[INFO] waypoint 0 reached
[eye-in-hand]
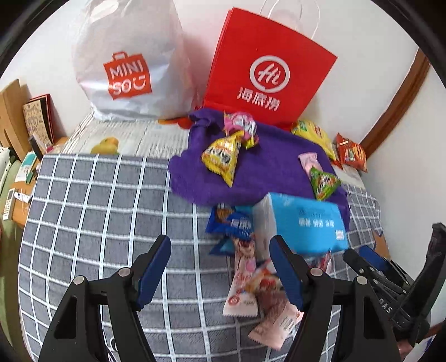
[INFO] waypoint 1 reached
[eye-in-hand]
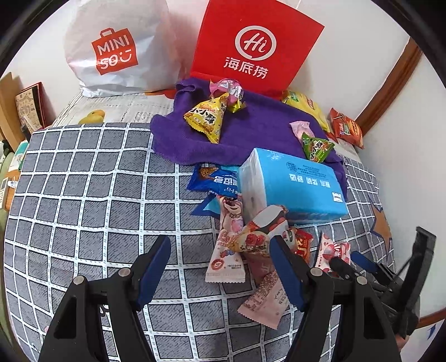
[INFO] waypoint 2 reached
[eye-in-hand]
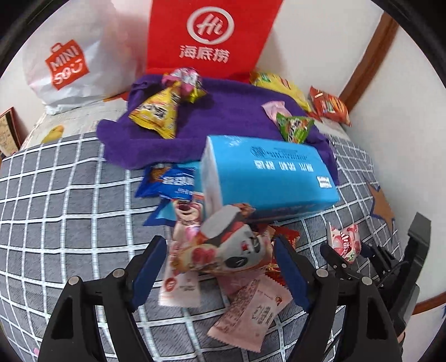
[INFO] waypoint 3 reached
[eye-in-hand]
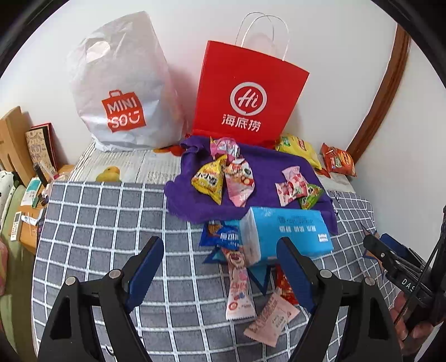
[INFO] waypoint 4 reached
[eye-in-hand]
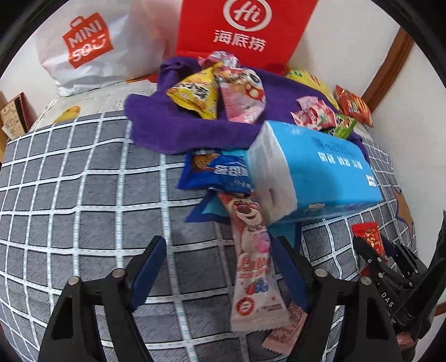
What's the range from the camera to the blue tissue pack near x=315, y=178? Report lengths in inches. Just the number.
4.6
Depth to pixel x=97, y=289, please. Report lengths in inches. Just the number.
2.2
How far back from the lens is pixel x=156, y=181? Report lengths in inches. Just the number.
5.9
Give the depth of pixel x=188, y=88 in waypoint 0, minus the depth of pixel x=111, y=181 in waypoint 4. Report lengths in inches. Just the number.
6.4
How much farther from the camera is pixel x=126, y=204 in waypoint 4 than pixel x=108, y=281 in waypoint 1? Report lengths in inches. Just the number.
2.9
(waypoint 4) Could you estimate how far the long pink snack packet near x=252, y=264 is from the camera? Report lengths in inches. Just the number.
4.3
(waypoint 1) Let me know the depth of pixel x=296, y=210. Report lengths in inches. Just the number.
7.1
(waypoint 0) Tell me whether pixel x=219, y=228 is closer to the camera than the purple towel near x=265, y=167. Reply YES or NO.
YES
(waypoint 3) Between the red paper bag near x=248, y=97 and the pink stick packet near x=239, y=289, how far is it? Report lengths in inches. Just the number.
14.6
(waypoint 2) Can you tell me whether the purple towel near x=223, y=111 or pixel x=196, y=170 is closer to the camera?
pixel x=196, y=170
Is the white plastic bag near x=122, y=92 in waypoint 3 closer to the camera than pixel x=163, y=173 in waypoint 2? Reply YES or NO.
NO
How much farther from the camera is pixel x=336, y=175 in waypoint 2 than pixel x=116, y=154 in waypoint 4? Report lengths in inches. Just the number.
4.5
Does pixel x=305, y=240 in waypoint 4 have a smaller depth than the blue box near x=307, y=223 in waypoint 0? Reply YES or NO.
YES
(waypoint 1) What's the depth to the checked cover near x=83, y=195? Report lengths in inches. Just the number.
6.6
